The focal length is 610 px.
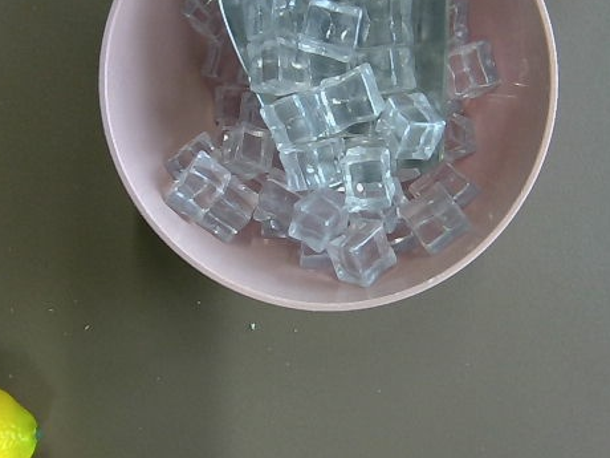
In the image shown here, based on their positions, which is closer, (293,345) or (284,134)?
(284,134)

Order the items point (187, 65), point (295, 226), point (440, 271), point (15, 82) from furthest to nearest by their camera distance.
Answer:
point (15, 82) → point (187, 65) → point (295, 226) → point (440, 271)

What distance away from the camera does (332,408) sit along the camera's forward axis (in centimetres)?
37.8

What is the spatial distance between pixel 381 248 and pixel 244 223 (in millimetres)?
69

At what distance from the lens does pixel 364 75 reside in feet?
0.886

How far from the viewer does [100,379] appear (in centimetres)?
37.2

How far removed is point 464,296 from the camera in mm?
376

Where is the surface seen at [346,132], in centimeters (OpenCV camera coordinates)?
(1.9, -4.5, 28.0)

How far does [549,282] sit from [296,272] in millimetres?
167

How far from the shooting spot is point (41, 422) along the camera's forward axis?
0.373 meters

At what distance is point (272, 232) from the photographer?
1.069 ft

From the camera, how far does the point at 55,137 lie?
36.1 cm

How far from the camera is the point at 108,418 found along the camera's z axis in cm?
37.4

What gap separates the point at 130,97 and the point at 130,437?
21.0cm

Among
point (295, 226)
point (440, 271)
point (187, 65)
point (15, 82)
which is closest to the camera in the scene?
point (440, 271)

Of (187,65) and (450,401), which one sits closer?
(187,65)

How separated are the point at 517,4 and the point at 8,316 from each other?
329 millimetres

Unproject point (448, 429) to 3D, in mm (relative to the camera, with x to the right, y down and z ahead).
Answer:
(87, 121, 382)

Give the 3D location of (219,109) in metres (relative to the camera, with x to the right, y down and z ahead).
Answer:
(-0.048, -0.068, 0.343)

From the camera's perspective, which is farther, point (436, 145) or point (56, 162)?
point (56, 162)

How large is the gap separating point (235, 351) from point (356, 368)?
74 millimetres

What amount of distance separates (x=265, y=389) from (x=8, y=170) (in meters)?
0.203

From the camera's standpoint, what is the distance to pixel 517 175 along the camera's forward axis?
0.928 feet
